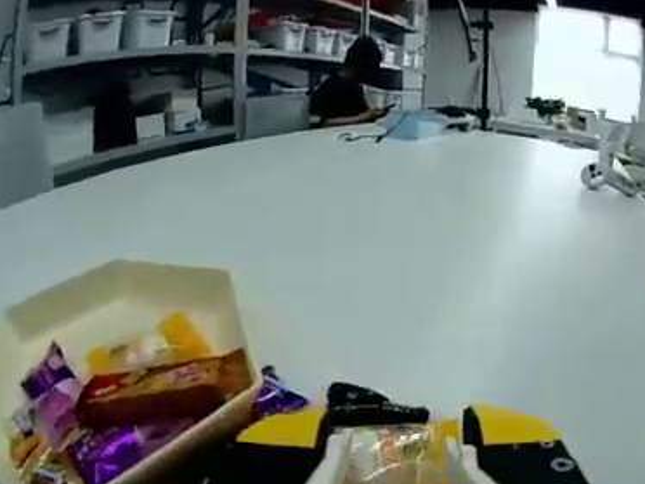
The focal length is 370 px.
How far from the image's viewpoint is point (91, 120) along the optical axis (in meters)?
1.815

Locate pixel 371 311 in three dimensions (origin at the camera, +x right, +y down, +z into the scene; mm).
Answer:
(34, 49, 253)

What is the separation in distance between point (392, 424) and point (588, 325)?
0.172 metres

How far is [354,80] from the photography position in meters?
2.097

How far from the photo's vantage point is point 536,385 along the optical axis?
0.546 feet

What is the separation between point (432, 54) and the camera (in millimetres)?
4683

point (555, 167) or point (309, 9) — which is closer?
point (555, 167)

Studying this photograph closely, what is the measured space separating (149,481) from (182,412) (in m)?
0.036

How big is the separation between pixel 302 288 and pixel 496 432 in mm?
219

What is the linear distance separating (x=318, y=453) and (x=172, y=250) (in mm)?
330

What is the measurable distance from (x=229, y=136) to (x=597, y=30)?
5062 millimetres

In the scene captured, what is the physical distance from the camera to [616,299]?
23.2cm

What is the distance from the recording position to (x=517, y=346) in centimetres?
20.1

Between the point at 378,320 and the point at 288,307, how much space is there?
0.066m

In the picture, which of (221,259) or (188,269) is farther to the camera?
(221,259)

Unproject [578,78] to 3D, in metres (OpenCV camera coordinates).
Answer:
(3.506, -2.405, 3.883)

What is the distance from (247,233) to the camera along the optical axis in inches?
15.93

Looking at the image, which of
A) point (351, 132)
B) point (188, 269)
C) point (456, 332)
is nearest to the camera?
point (456, 332)

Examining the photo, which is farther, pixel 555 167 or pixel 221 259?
pixel 555 167

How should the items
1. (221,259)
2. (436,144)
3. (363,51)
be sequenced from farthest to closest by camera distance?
1. (363,51)
2. (436,144)
3. (221,259)

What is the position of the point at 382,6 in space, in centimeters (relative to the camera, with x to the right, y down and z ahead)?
(60.1, -292.5, 381.5)

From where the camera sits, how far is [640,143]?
133.56 inches

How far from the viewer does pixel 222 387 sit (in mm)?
142
